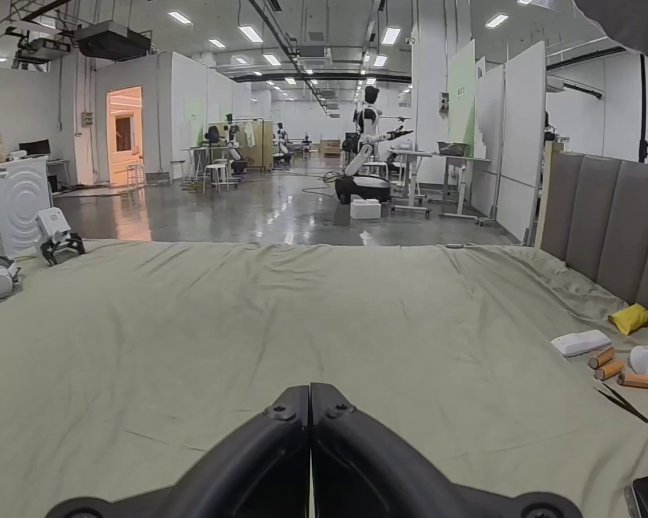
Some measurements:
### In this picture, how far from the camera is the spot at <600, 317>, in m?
0.55 m

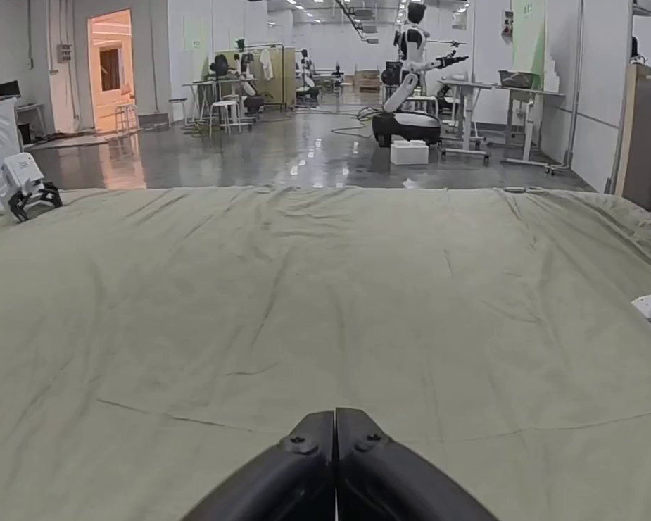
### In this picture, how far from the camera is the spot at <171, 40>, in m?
5.86 m

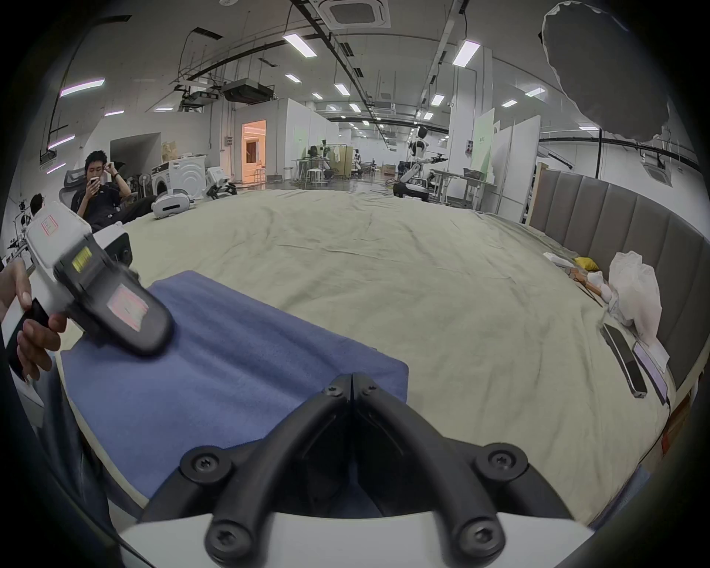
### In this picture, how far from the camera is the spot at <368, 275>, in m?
0.27 m

